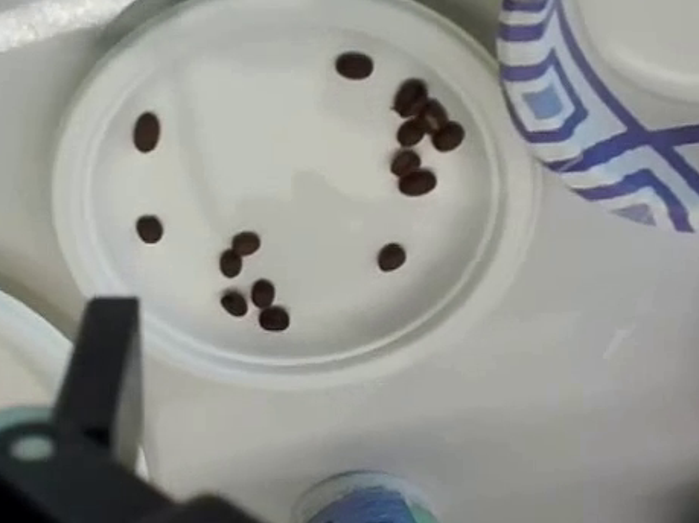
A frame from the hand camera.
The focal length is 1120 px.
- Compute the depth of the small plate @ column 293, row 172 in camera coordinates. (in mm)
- 349 millimetres
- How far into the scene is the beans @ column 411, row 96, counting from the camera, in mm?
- 332 millimetres
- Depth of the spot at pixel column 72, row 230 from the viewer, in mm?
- 341 millimetres
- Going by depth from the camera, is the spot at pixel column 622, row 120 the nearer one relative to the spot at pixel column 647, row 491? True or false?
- true
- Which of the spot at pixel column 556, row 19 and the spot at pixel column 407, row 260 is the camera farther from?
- the spot at pixel column 407, row 260
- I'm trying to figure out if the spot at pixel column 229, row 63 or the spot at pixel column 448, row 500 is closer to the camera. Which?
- the spot at pixel column 229, row 63
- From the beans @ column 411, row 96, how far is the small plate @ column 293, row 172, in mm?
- 45 millimetres
